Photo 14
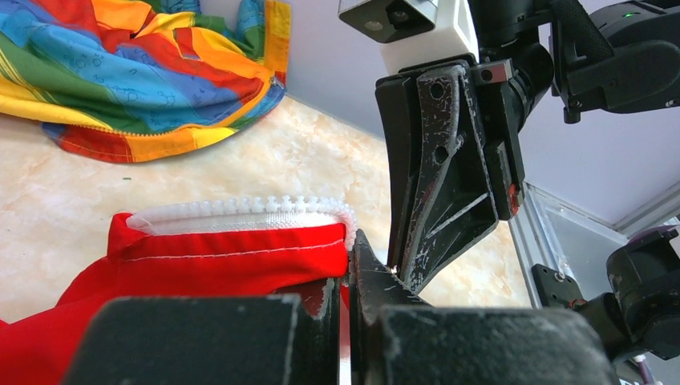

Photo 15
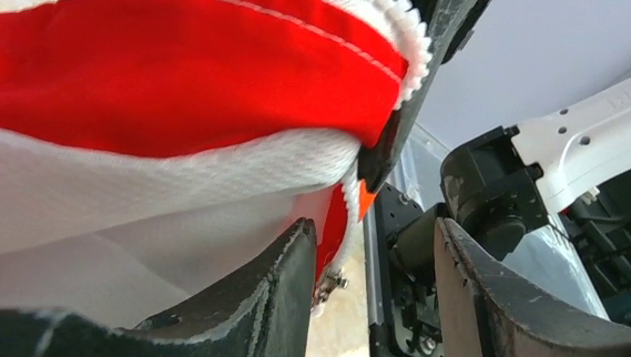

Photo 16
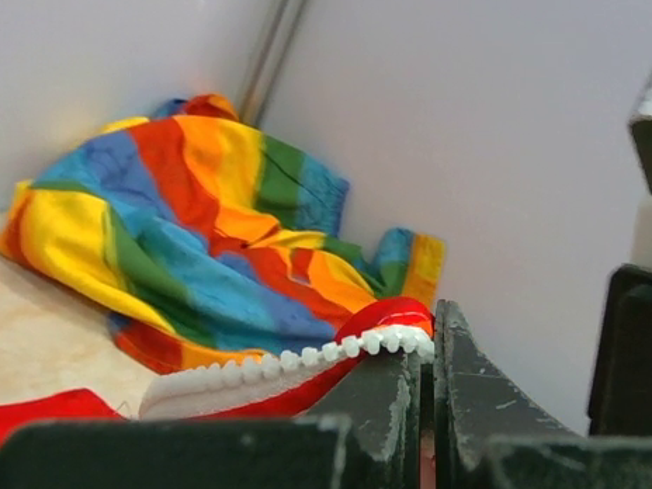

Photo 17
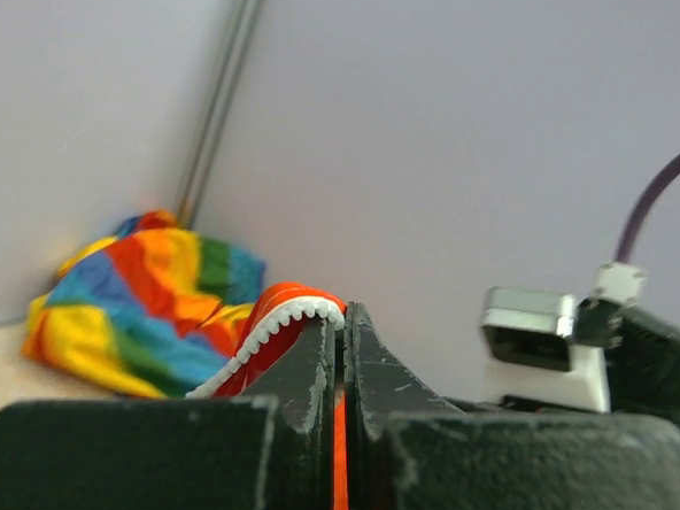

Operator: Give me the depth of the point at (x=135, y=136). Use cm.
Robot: ~66.8 centimeters
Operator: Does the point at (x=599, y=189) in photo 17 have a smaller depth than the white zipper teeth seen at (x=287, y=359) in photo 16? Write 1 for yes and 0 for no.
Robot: 0
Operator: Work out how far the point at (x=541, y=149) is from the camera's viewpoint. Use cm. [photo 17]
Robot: ~64.2 centimeters
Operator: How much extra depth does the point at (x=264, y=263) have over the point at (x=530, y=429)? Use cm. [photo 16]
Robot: ~51.5 centimeters
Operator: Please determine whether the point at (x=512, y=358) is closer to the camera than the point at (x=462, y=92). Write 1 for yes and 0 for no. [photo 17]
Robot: 1
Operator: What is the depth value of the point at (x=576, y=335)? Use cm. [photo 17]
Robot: ~22.7 centimeters
